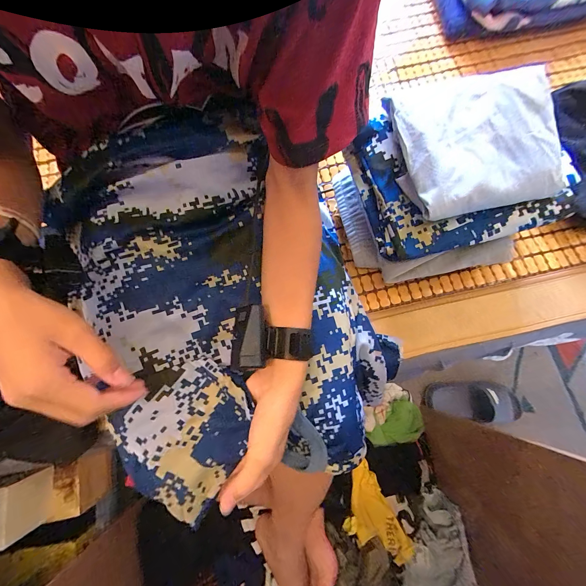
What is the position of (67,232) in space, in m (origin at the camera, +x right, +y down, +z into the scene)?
(-0.291, -0.078, 0.345)

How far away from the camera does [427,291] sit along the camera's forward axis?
1.494 feet

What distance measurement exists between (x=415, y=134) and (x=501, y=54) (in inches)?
19.86

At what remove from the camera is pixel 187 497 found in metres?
0.32

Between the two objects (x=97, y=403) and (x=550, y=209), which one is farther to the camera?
(x=550, y=209)

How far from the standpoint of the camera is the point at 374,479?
0.70 meters

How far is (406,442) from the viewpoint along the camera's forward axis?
773mm

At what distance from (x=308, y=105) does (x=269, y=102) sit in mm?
39

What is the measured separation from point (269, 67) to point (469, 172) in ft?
0.84

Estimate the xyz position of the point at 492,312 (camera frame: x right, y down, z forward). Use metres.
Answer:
(0.339, 0.032, 0.451)

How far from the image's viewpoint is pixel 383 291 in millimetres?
458

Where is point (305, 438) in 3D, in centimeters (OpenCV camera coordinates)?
(1.7, 19.0, 34.7)

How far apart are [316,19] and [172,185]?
22.4cm

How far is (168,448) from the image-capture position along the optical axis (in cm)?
31.6

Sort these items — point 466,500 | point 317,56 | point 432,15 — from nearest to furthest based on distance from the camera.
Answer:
point 317,56 → point 432,15 → point 466,500

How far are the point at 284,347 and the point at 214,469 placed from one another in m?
0.18

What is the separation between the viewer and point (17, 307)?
0.22 metres

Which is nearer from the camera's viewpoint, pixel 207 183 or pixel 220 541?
pixel 207 183

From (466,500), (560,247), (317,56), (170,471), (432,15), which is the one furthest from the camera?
(466,500)

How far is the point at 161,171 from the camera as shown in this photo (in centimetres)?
32.3

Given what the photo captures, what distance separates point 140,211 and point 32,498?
0.60 metres

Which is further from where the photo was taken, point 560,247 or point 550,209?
point 560,247

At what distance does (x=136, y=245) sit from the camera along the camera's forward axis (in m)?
0.35
